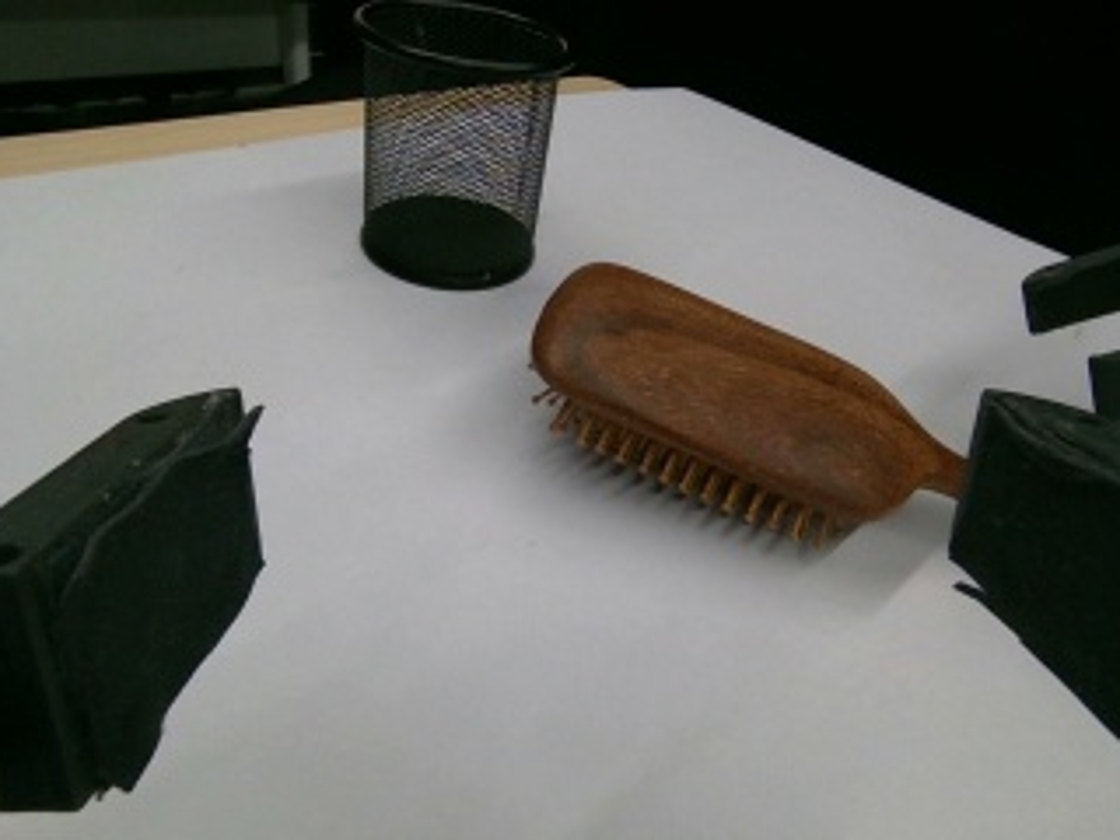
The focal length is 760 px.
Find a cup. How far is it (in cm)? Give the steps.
Pixel: (460, 148)
Edges: (365, 145), (547, 145)
Size in the image = 547 - 365 = 182 px
True size ~ 7.6 cm
Distance = focal length * true size / size in the image = 760 * 7.6 / 182 = 31.7 cm
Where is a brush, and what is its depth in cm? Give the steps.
Pixel: (708, 397)
Edges: (537, 330), (916, 493)
Size in the image = sqrt((916 - 537)**2 + (493 - 330)**2) = 413 px
True size ~ 13.0 cm
Distance = focal length * true size / size in the image = 760 * 13.0 / 413 = 23.9 cm
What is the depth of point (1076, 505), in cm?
7.5
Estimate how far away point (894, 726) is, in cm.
21.0
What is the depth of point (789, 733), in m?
0.203
